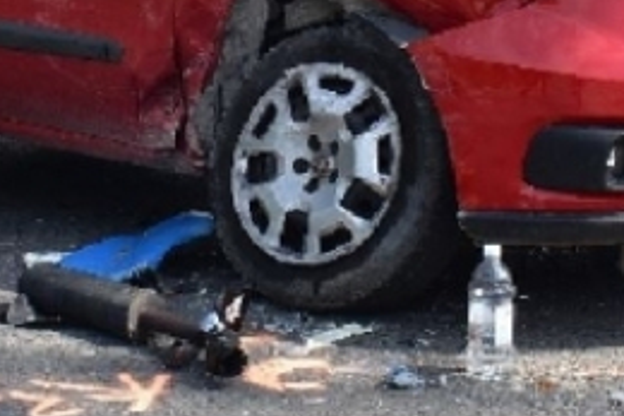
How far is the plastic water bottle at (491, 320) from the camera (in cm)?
403.5
